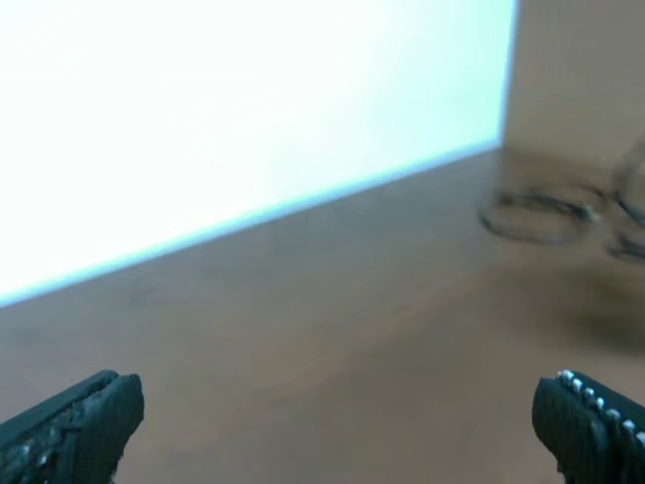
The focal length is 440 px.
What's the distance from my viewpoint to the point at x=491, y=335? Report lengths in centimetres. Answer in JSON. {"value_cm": 42.4}
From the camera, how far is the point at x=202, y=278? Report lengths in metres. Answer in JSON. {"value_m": 0.552}
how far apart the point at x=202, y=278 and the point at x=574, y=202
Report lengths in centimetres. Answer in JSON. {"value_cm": 60.5}
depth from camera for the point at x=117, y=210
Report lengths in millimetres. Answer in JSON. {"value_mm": 579}
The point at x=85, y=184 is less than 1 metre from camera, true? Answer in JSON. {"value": true}
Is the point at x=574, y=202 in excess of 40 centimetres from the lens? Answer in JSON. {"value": true}
